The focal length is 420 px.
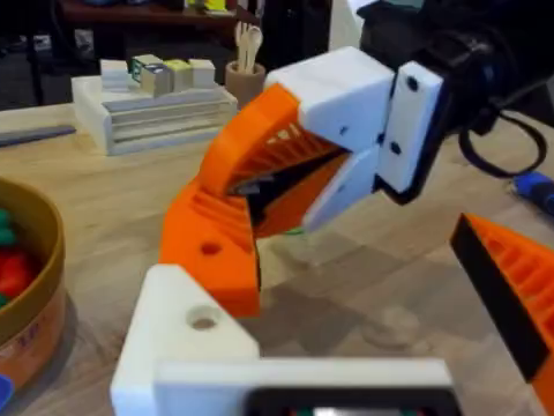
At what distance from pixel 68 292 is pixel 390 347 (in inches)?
10.50

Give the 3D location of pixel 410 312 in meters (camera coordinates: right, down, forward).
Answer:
(0.121, 0.095, 0.389)

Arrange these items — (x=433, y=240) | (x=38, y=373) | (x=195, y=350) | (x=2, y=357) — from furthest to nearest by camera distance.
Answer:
1. (x=433, y=240)
2. (x=38, y=373)
3. (x=2, y=357)
4. (x=195, y=350)

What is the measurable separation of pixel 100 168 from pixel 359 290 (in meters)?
0.313

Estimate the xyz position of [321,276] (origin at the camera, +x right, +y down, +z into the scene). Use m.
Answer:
(0.042, 0.066, 0.403)

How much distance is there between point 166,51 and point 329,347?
111.56 inches

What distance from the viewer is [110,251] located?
373 millimetres

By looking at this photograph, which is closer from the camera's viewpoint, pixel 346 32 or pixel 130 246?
pixel 346 32

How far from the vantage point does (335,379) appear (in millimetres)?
118

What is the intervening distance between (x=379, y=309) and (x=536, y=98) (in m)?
1.760

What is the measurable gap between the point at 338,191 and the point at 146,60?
0.405 meters

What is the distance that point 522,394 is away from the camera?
1.126ft

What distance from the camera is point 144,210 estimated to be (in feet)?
1.397

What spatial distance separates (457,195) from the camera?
58.2 centimetres

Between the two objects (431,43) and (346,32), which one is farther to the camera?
(346,32)

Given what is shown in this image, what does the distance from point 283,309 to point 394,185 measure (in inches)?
6.75

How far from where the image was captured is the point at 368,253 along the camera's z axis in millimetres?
444

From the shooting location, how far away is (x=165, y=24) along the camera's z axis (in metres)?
1.401

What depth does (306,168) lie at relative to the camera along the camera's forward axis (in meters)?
0.214

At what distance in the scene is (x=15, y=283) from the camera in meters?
0.262

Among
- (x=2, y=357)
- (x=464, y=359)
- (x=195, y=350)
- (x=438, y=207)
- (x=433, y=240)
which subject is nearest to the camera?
(x=195, y=350)

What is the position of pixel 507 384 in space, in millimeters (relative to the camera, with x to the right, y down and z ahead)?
(186, 143, 348)

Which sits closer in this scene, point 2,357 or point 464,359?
point 2,357
